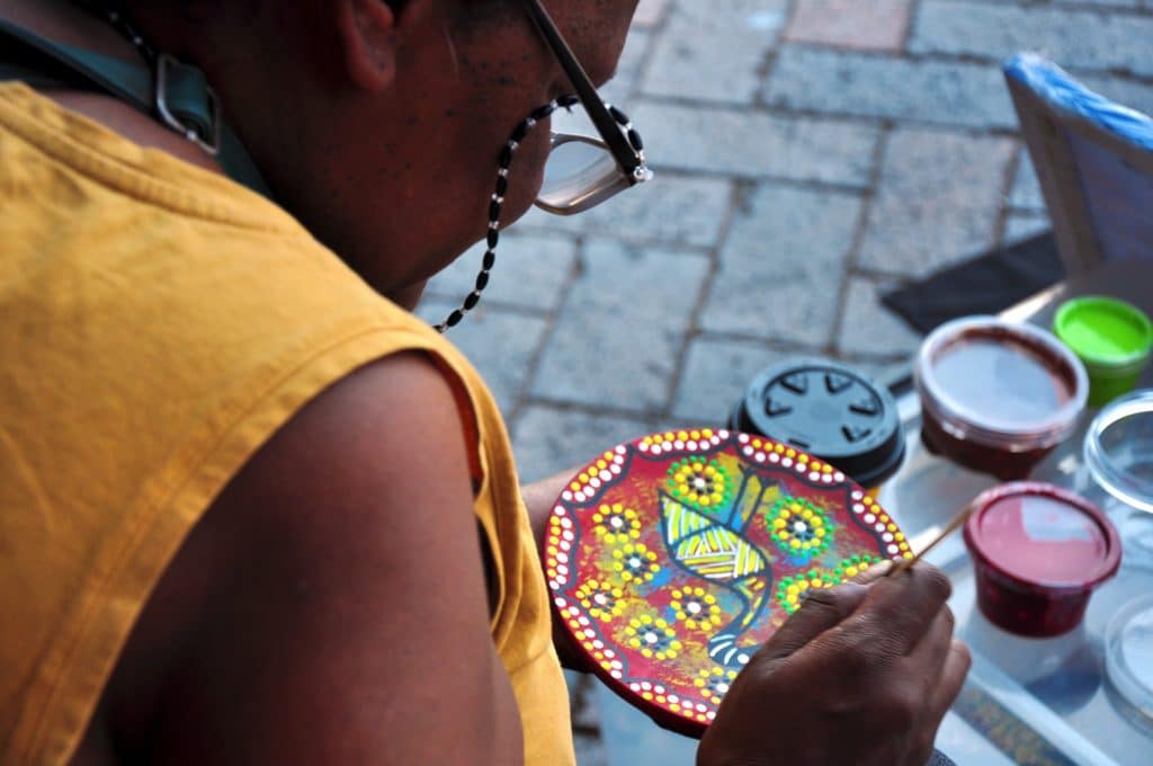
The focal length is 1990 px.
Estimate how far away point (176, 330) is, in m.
0.691
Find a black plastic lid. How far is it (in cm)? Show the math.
Location: (825, 417)
Edges: (750, 386), (904, 446)
Size in the image = √((904 - 750)² + (446 - 386)²) = 165 px
Real size ≈ 9.0 cm
Depth = focal length · real size / size in the image = 1990 · 9.0 / 165 = 108.5 cm
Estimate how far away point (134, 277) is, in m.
0.699
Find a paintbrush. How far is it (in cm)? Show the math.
Location: (932, 541)
Edges: (884, 576), (975, 506)
Size in the image = √((975 - 884)² + (576 - 506)²) = 115 px
Real size ≈ 5.4 cm
Depth = focal length · real size / size in the image = 1990 · 5.4 / 115 = 93.4 cm
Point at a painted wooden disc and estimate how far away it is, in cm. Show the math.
Location: (699, 561)
Edges: (564, 623), (858, 488)
Size in the image = √((858 - 564)² + (623 - 488)²) = 324 px
Real size ≈ 16.2 cm
Depth = focal length · real size / size in the image = 1990 · 16.2 / 324 = 99.5 cm
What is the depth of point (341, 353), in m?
0.696
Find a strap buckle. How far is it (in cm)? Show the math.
Location: (175, 121)
Edges: (153, 64), (219, 152)
Size in the image = √((219 - 153)² + (152 - 64)²) = 110 px
Real size ≈ 4.2 cm
Depth = focal length · real size / size in the image = 1990 · 4.2 / 110 = 76.0 cm
